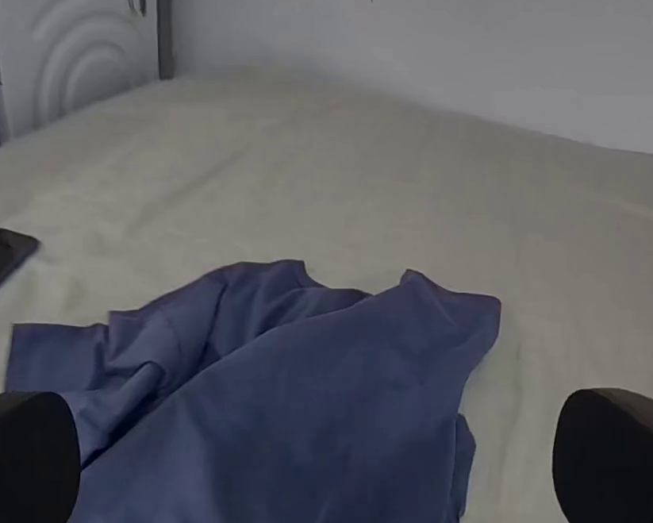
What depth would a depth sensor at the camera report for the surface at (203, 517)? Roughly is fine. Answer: ~11 in.
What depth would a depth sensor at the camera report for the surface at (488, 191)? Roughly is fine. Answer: ~27 in.
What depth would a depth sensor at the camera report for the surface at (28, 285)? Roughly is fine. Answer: ~16 in.
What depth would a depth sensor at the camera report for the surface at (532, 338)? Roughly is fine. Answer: ~17 in.
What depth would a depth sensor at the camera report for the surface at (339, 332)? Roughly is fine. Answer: ~15 in.
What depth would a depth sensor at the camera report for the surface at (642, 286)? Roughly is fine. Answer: ~20 in.
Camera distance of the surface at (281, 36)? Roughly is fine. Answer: ~46 in.
